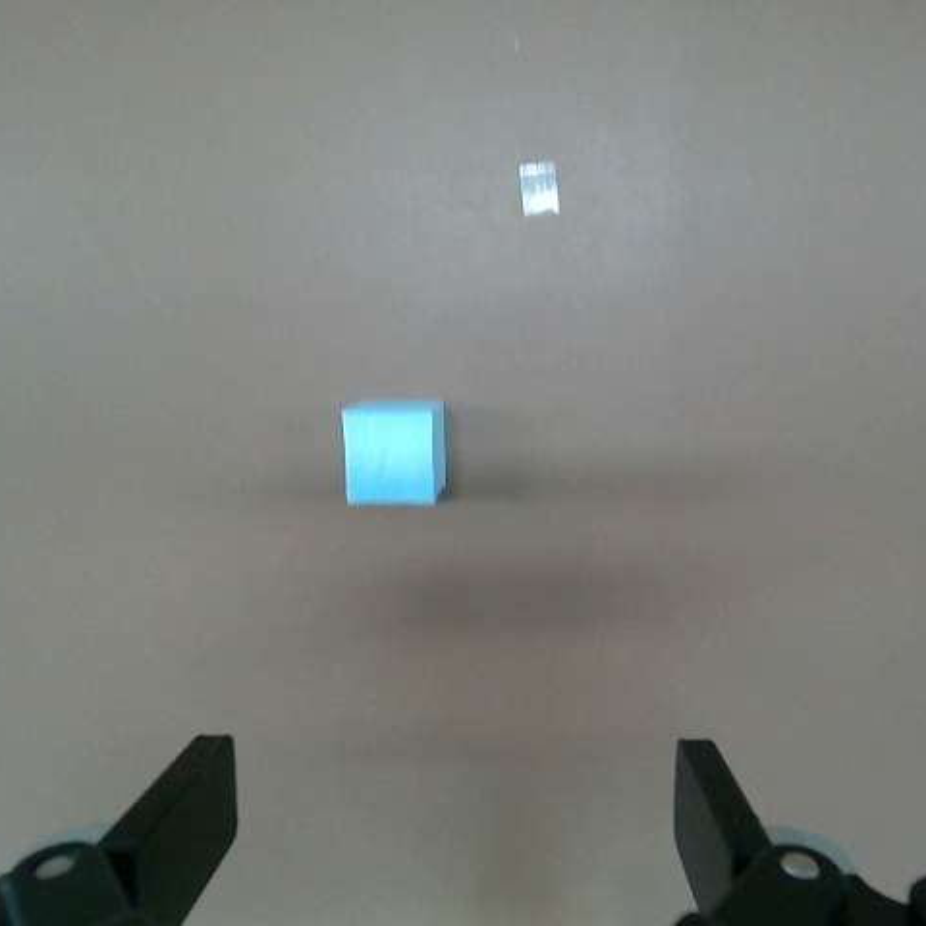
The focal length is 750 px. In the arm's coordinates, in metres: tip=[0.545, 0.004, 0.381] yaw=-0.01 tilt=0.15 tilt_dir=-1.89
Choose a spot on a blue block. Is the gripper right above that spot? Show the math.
Blue block: pixel (394, 438)
Spot straight below the gripper: (514, 436)
Gap right in the picture ≈ -0.075 m
Gap up in the picture ≈ 0.011 m
Picture right, in the arm's axes = (cos(yaw), sin(yaw)) = (cos(-0.01), sin(-0.01)) = (1.000, -0.010)
Picture up, in the arm's axes = (-sin(yaw), cos(yaw)) = (0.010, 1.000)
Move = gap right · picture right + gap up · picture up = -0.075 · (1.000, -0.010) + 0.011 · (0.010, 1.000) = (-0.075, 0.012) m
Target = tip + move = (0.545, 0.004) + (-0.075, 0.012) = (0.470, 0.016) m
Length of the move = √((-0.075)² + 0.012²) = 0.076 m
Lined up (within 0.02 m)? 0.076 ≥ 0.02, so no
